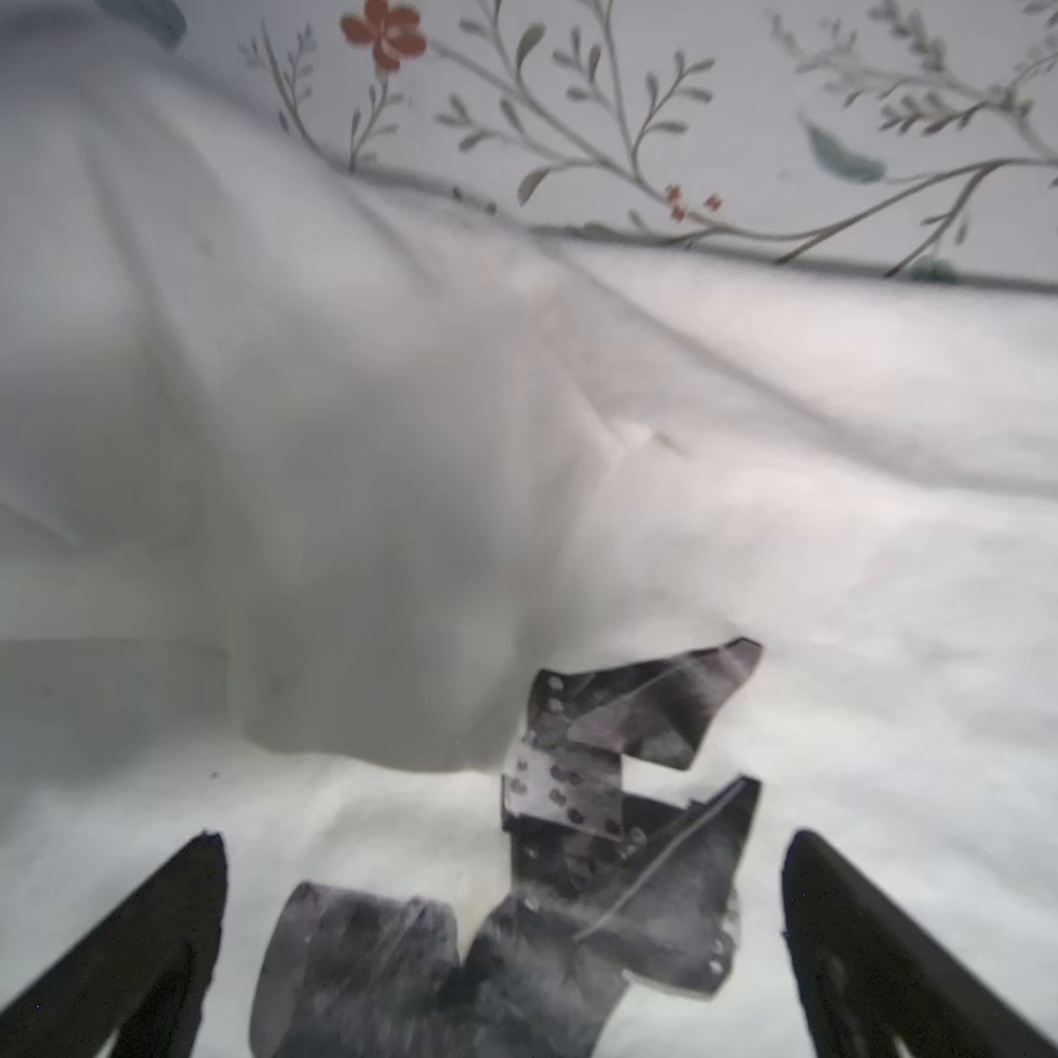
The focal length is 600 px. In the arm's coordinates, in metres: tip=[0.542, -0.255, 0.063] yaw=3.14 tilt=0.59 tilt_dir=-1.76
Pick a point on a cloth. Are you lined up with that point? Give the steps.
Cloth: pixel (256, 453)
Spot straight below the gripper: (472, 789)
Gap right in the image ≈ -0.049 m
Gap up in the image ≈ 0.071 m
Image right, in the arm's axes = (cos(yaw), sin(yaw)) = (cos(3.14), sin(3.14)) = (-1.000, 0.002)
Image up, in the arm's axes = (-sin(yaw), cos(yaw)) = (-0.002, -1.000)
Move = gap right × image right + gap up × image up = -0.049 × (-1.000, 0.002) + 0.071 × (-0.002, -1.000) = (0.049, -0.071) m
Goal = tip + move = (0.542, -0.255) + (0.049, -0.071) = (0.591, -0.326) m
Distance to move = √(0.049² + (-0.071)²) = 0.086 m
Lined up (within 0.02 m)? 0.086 ≥ 0.02, so no
